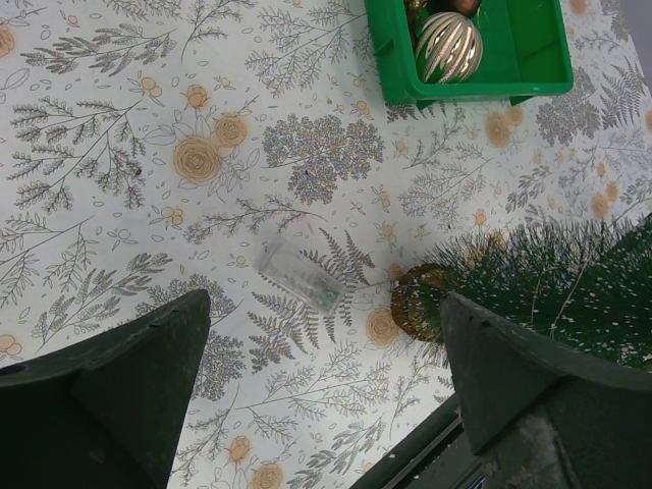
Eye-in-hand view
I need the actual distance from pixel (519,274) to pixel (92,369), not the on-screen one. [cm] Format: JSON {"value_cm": 23.3}
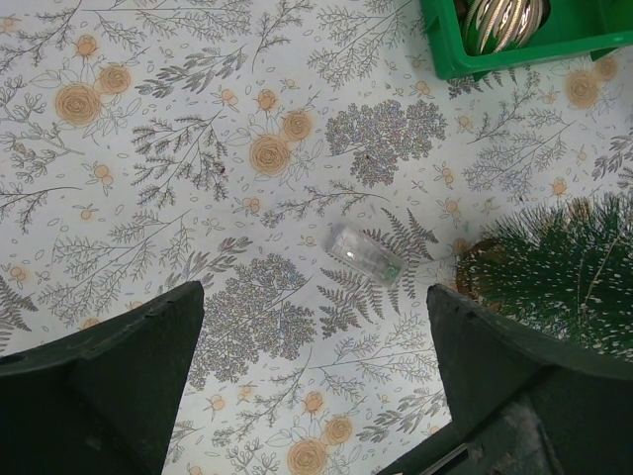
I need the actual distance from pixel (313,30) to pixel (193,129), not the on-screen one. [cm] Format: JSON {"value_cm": 15.9}
